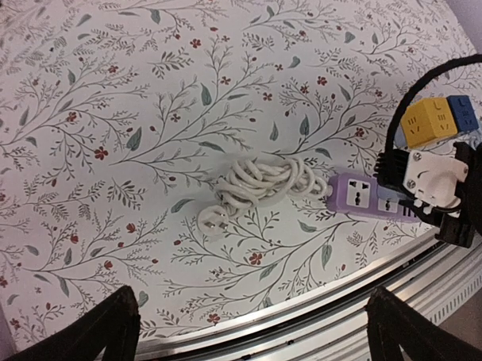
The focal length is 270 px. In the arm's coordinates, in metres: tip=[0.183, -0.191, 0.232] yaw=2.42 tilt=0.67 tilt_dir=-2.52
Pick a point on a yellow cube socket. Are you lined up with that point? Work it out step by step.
Yellow cube socket: at (427, 121)
Where the gripper would land if it went straight down: (218, 251)
Gap right in the image ≈ 0.267 m
Gap up in the image ≈ 0.159 m
Image right, in the arm's axes = (cos(yaw), sin(yaw)) = (cos(2.42), sin(2.42)) = (-0.751, 0.661)
Image up, in the arm's axes = (-sin(yaw), cos(yaw)) = (-0.661, -0.751)
Move = gap right · image right + gap up · image up = 0.267 · (-0.751, 0.661) + 0.159 · (-0.661, -0.751) = (-0.306, 0.057) m
Target = tip + move = (0.183, -0.191) + (-0.306, 0.057) = (-0.123, -0.134) m
Length of the move = √((-0.306)² + 0.057²) = 0.311 m
Lined up (within 0.02 m)? 0.311 ≥ 0.02, so no
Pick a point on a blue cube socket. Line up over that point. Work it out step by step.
Blue cube socket: at (461, 107)
Where the gripper would land if it went straight down: (218, 251)
Gap right in the image ≈ 0.353 m
Gap up in the image ≈ 0.192 m
Image right, in the arm's axes = (cos(yaw), sin(yaw)) = (cos(2.42), sin(2.42)) = (-0.751, 0.661)
Image up, in the arm's axes = (-sin(yaw), cos(yaw)) = (-0.661, -0.751)
Move = gap right · image right + gap up · image up = 0.353 · (-0.751, 0.661) + 0.192 · (-0.661, -0.751) = (-0.392, 0.089) m
Target = tip + move = (0.183, -0.191) + (-0.392, 0.089) = (-0.209, -0.102) m
Length of the move = √((-0.392)² + 0.089²) = 0.402 m
Already lined up (within 0.02 m)? 0.402 ≥ 0.02, so no
